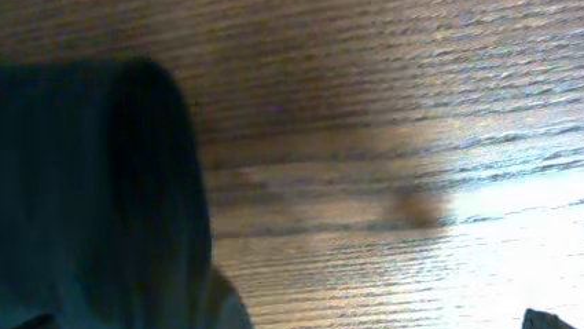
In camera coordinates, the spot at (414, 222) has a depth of 12.1 centimetres.
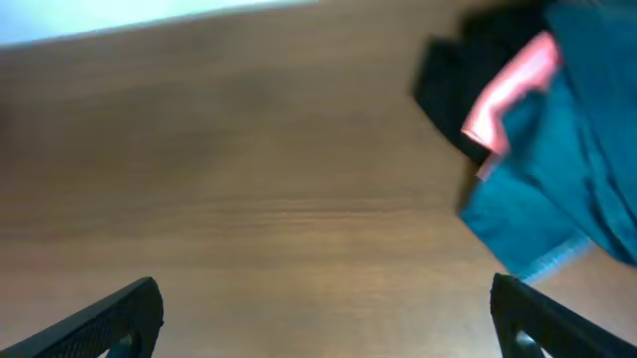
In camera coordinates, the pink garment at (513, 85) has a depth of 41.0 centimetres.
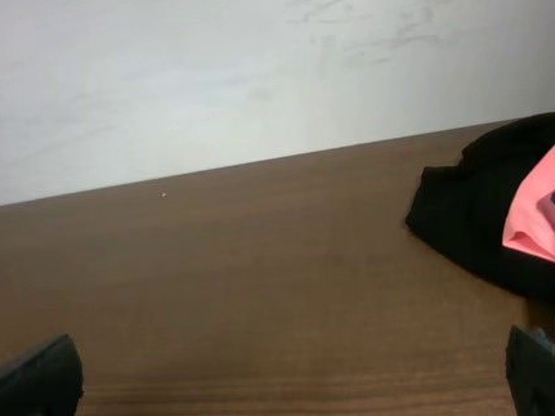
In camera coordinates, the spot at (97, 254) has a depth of 49.4 centimetres.
